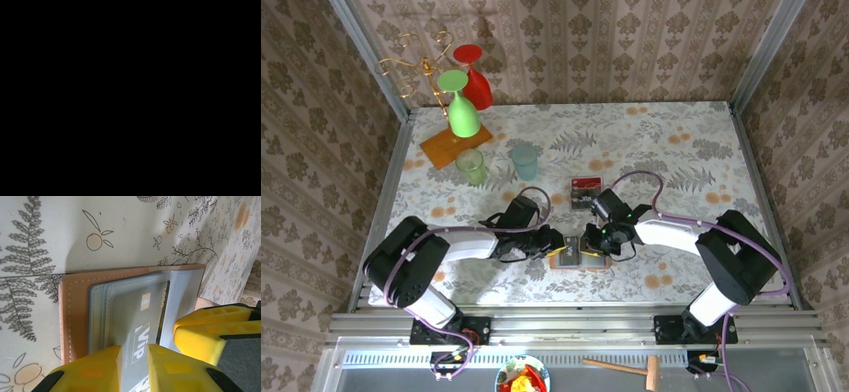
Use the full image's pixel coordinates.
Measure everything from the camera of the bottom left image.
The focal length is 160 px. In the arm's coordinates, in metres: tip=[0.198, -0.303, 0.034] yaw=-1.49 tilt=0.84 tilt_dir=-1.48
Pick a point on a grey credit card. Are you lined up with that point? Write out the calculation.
Grey credit card: pixel (138, 314)
Where the gripper would land if lowered straight down: (123, 345)
Error right in the image ~ 0.014 m
Error up in the image ~ 0.016 m
Image right, in the arm's axes = (cos(yaw), sin(yaw)) = (cos(-1.49), sin(-1.49)) = (0.081, -0.997)
Image up, in the arm's axes = (-sin(yaw), cos(yaw)) = (0.997, 0.081)
Move = error right * image right + error up * image up = 0.014 * (0.081, -0.997) + 0.016 * (0.997, 0.081) = (0.017, -0.013) m
Target = tip + move = (0.198, -0.303) + (0.017, -0.013) = (0.215, -0.316) m
Length of the move = sqrt(0.017**2 + (-0.013)**2) = 0.021 m
Lined up (within 0.02 m)? 0.021 >= 0.02, so no
